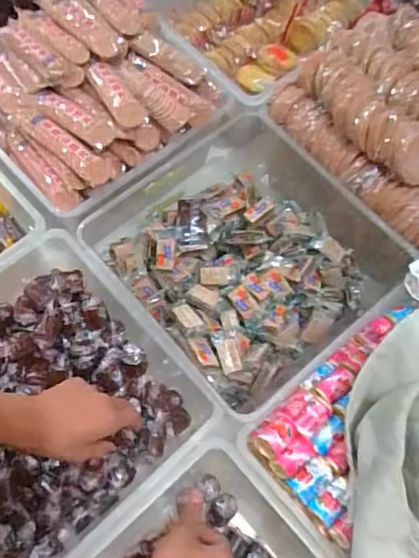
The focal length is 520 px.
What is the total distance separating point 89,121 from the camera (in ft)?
1.997

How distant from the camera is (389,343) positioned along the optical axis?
0.509 meters

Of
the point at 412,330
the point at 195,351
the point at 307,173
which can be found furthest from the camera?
the point at 307,173

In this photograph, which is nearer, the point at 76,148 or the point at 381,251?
the point at 76,148

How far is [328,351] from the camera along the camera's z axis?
56.6 cm

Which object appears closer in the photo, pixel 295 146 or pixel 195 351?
pixel 195 351

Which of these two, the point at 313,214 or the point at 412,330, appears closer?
the point at 412,330

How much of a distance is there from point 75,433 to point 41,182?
29.3cm

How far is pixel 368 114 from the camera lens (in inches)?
23.59

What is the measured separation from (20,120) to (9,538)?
1.563 ft

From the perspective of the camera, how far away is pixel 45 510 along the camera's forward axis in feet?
1.828

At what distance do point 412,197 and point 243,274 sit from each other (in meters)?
0.213

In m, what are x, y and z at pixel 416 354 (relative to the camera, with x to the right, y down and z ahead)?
(0.194, 0.071, 0.498)

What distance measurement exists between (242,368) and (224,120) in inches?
12.50

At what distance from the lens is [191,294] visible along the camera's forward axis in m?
0.638

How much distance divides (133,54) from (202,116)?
0.402ft

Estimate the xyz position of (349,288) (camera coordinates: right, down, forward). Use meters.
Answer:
(0.180, 0.012, 0.681)

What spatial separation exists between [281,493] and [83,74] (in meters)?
0.532

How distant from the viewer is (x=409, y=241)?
2.021ft

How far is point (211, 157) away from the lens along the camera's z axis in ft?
2.646

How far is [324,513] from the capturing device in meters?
0.483

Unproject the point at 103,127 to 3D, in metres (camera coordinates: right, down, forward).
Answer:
(-0.127, -0.180, 0.613)

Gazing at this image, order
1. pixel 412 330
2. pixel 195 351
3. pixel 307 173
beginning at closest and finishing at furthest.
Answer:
pixel 412 330 < pixel 195 351 < pixel 307 173
